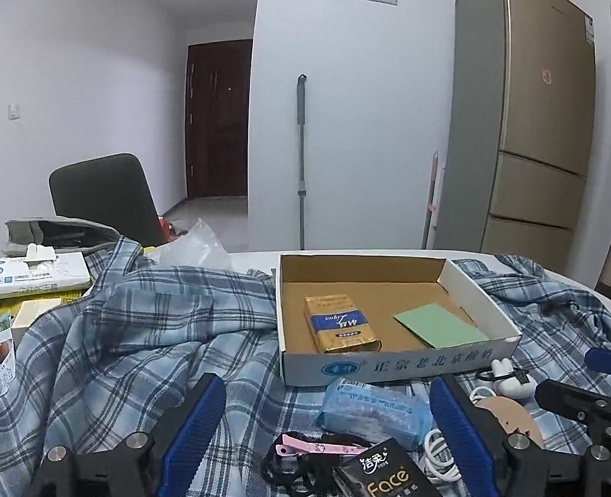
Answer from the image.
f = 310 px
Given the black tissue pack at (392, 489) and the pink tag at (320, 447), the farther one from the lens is the pink tag.
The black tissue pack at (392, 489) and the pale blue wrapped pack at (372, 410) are 6 centimetres apart.
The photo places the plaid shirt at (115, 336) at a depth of 25 centimetres.
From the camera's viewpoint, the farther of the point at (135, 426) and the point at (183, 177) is the point at (183, 177).
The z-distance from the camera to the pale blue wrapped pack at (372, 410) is 20 centimetres.
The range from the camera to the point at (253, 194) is 146 centimetres.
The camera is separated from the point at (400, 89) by 130 centimetres.
